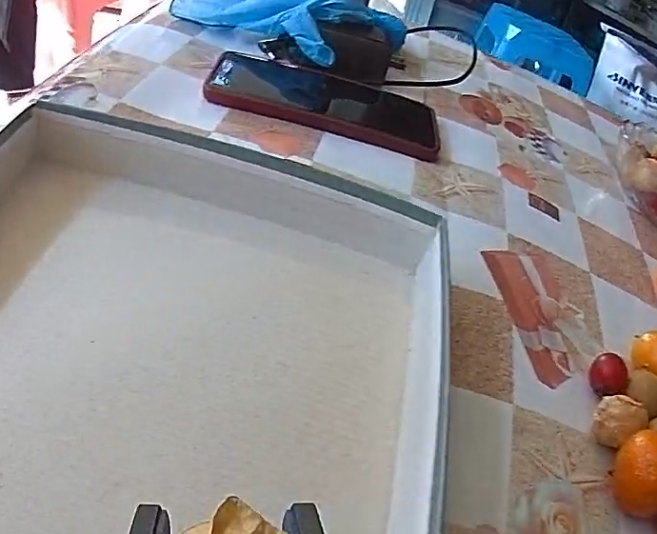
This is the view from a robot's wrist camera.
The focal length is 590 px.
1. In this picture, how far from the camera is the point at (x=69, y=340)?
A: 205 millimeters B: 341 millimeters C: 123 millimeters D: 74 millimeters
A
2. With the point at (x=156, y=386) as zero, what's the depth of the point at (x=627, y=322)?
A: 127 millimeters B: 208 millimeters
A
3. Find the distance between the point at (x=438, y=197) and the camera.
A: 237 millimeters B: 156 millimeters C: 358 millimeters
C
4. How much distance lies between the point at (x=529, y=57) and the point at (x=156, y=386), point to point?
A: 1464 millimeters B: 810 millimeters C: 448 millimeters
A
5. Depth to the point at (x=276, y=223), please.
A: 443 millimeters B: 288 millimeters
B
